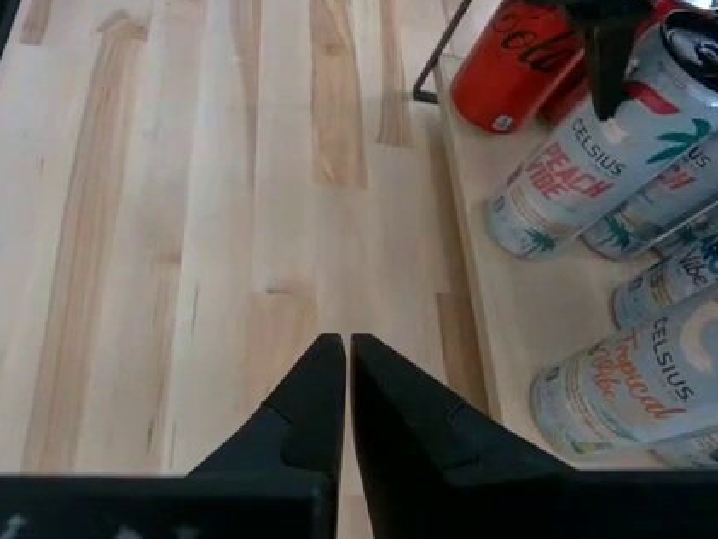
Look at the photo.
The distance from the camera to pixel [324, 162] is 42.6 cm.
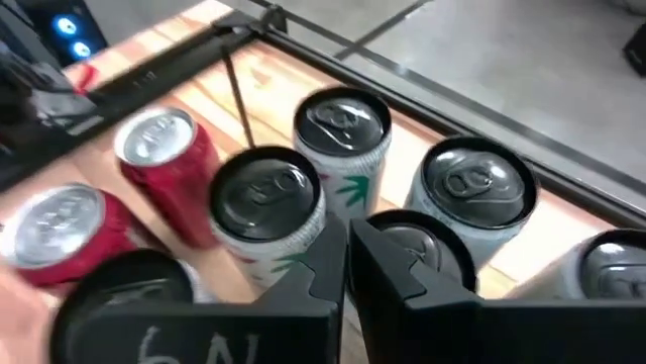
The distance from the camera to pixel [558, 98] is 170.3 cm.
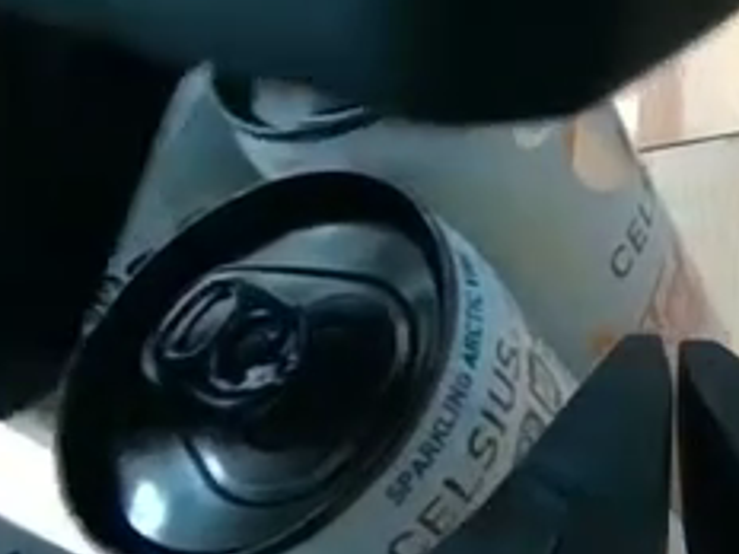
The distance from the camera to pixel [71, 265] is 13.1 cm.
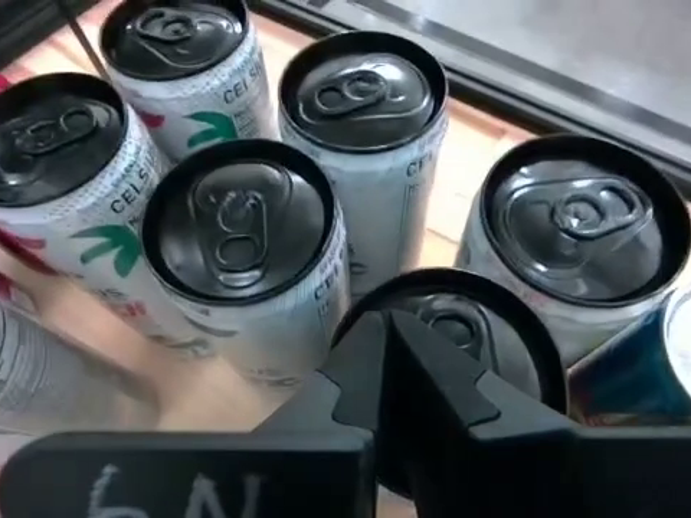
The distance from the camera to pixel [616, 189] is 12.6 cm.
